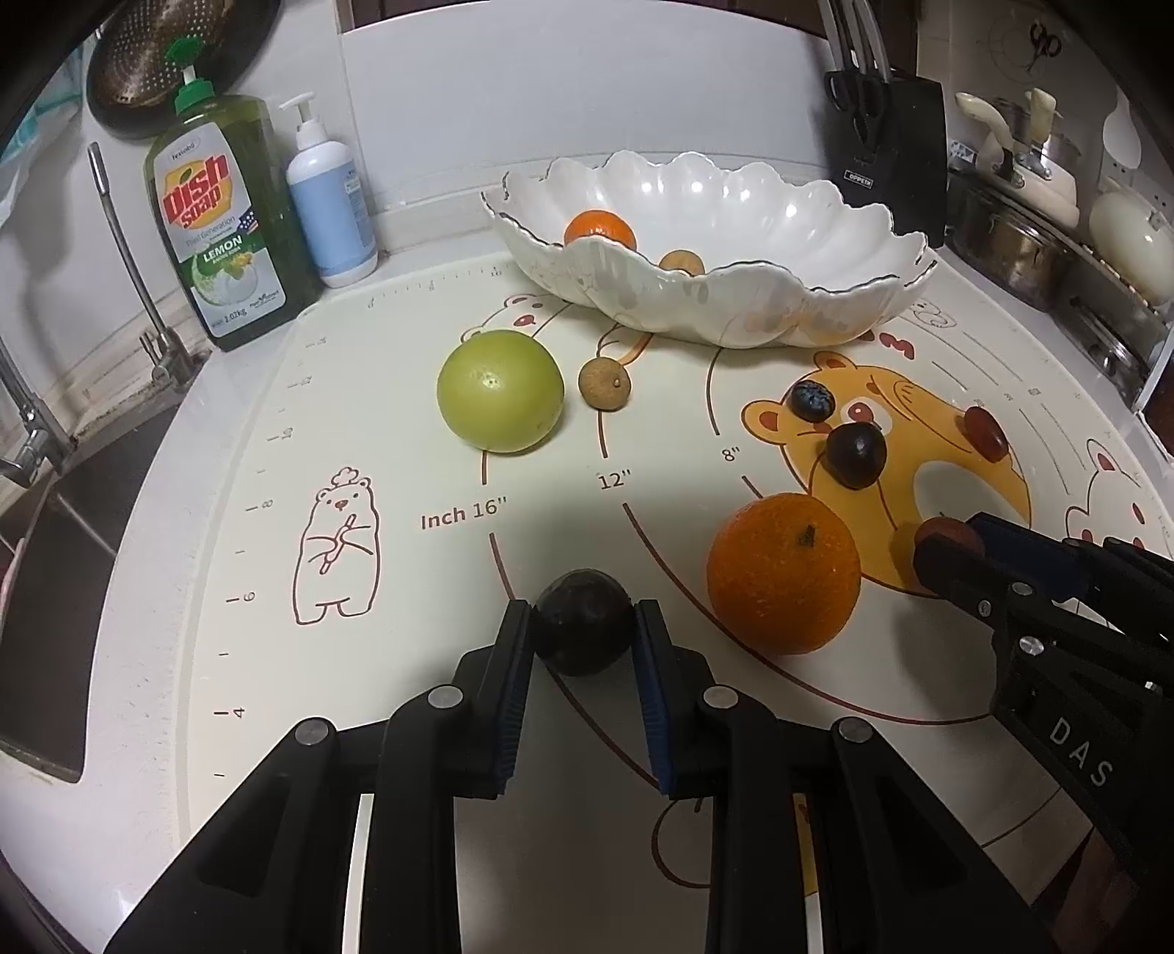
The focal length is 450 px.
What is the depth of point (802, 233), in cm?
28.7
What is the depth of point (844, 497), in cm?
16.0
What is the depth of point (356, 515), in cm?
16.9
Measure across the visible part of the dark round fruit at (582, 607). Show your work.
Physical span ≈ 2.9 cm
Opposite edges: (580, 568), (587, 675)
Apparent span = √((587 − 580)² + (675 − 568)²) = 107 px
